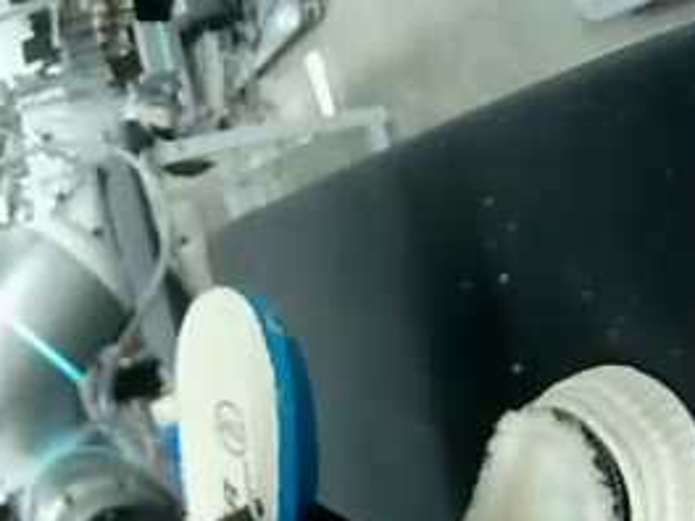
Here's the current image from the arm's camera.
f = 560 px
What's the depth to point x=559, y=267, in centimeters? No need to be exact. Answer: About 21 cm.
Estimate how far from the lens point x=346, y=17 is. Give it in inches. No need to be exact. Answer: I'd estimate 61 in.
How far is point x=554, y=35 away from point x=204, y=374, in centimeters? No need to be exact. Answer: Straight line: 105 cm.
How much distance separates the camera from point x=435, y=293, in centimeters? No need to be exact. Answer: The depth is 29 cm.
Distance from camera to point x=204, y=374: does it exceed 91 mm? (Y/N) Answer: Y
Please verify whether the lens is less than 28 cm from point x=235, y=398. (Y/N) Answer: Y
